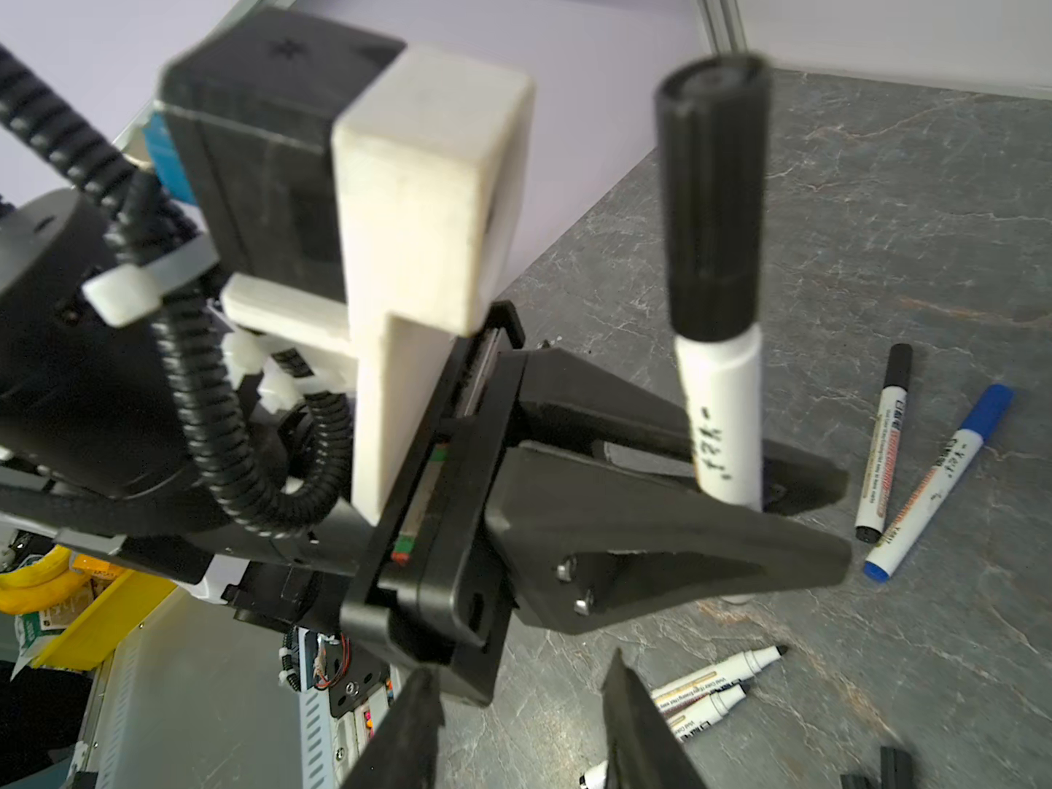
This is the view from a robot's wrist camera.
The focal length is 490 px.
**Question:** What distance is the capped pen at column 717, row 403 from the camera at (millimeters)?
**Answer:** It's 87 mm away.

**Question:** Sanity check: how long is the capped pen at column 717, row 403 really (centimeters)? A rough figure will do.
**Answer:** About 8 cm, I think.

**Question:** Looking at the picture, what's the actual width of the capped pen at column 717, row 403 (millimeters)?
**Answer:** Best guess: 13 mm.

